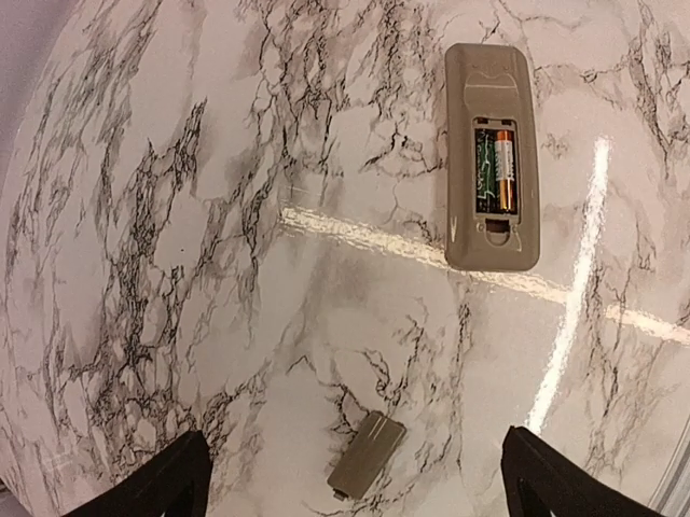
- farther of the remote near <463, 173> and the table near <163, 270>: The table
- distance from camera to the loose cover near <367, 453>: 0.193 m
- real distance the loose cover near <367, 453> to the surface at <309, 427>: 0.038 m
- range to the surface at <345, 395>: 0.201 m
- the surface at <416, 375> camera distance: 0.193 m
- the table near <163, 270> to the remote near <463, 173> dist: 0.203 m
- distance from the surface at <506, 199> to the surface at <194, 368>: 0.216 m
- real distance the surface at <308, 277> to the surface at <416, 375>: 0.082 m
